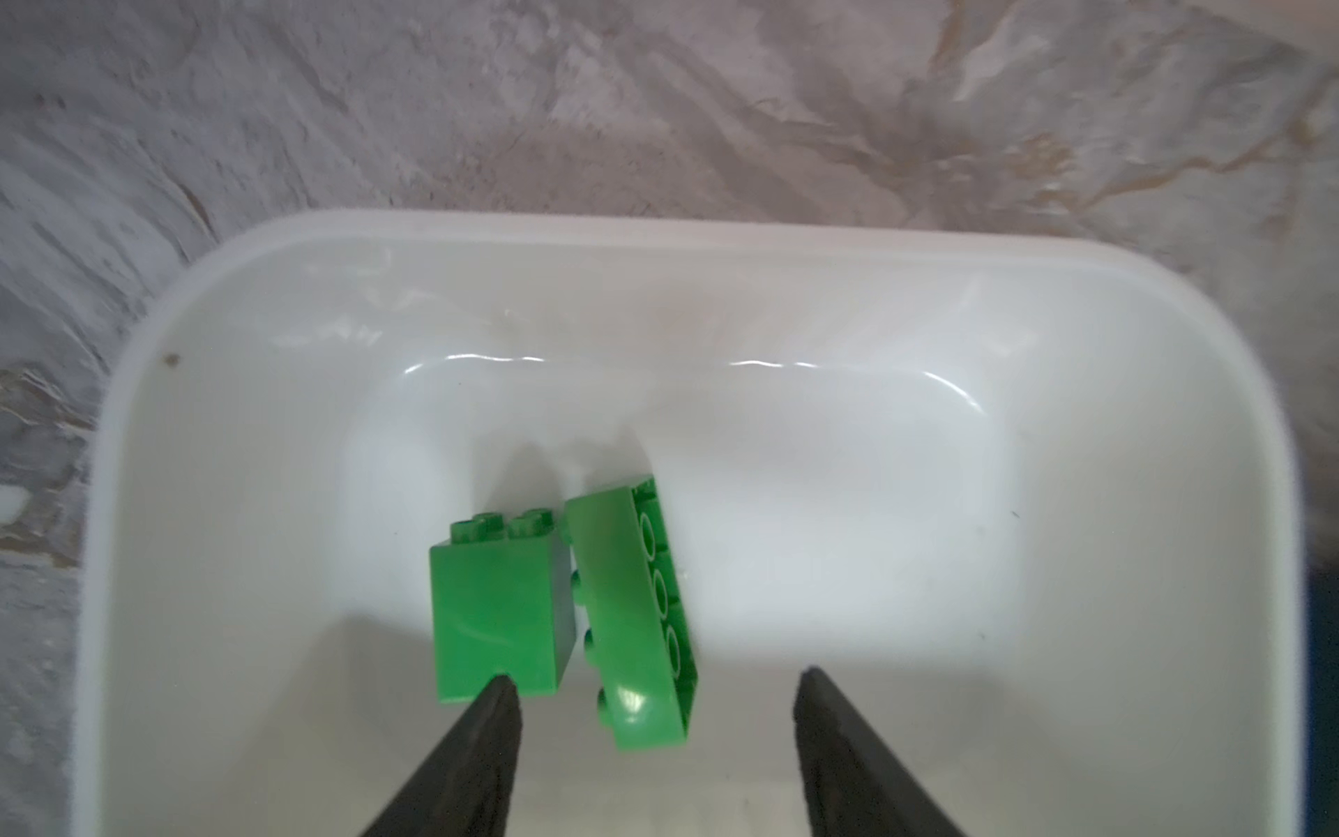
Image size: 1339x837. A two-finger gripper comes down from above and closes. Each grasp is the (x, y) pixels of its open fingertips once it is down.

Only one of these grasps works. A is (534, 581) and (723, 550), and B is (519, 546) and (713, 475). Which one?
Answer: A

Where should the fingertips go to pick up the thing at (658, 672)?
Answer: [[552, 613], [709, 575]]

